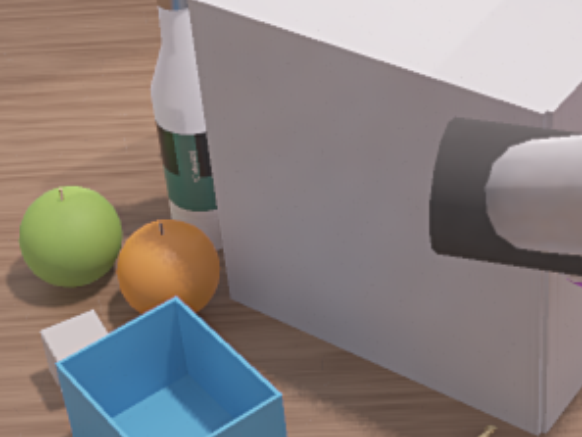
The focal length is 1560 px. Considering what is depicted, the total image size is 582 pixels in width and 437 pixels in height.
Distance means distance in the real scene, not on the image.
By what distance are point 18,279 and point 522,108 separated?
0.49 meters

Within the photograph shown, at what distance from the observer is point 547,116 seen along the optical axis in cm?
89.2

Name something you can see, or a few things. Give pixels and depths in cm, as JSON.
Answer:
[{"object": "bin", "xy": [171, 410], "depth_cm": 110.1}]

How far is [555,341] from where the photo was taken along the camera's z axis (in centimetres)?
101.6

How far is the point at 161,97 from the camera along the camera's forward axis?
3.775ft

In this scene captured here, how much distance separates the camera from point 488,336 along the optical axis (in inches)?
40.51

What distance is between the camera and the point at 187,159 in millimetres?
1177

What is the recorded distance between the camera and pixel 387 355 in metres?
1.11

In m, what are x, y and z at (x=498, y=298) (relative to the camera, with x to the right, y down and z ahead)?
(0.133, 0.051, 1.002)

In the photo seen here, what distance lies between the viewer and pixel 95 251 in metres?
1.17

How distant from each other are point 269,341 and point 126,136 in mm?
296

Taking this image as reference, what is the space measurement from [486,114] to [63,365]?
336mm

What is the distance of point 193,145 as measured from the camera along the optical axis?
3.830ft

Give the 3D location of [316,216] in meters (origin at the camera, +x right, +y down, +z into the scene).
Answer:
(0.017, -0.001, 1.067)
